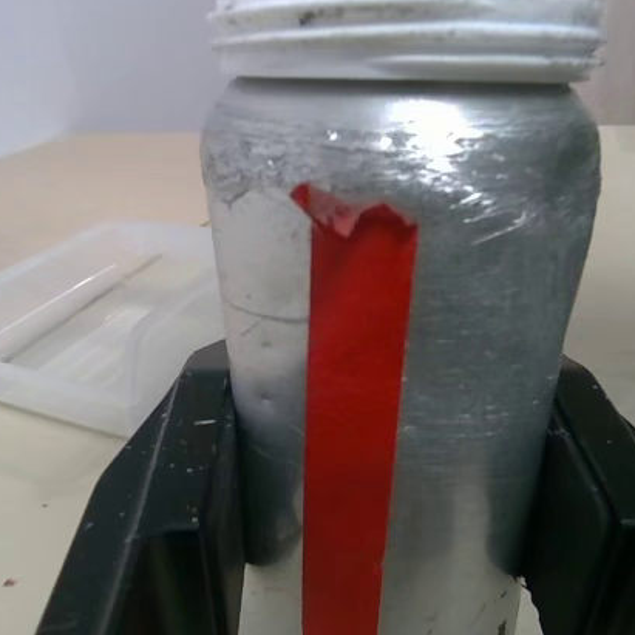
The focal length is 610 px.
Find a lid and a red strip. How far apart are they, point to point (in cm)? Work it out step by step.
Lid: at (394, 33), depth ≈ 5.4 cm
Red strip: at (336, 566), depth ≈ 6.6 cm
Difference across the image ≈ 5.3 cm
Depth difference = 6.6 - 5.4 = 1.2 cm
Straight-line distance = √(difference across the image² + depth difference²) = √(5.3² + 1.2²) = 5.4 cm
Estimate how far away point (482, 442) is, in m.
0.063
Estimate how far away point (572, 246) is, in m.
0.061
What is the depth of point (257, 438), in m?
0.071
